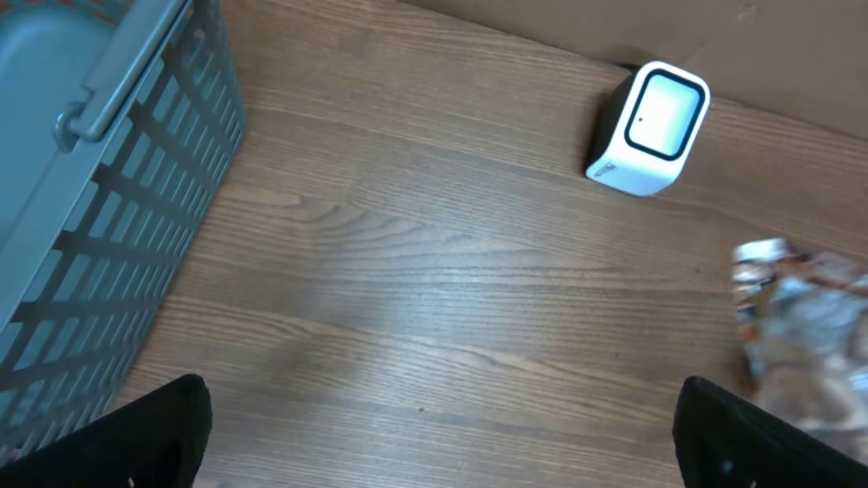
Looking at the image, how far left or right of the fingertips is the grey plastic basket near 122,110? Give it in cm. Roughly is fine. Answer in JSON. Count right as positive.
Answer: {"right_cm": -14}
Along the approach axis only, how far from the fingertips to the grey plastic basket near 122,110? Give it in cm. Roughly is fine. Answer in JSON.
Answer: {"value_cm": 13}
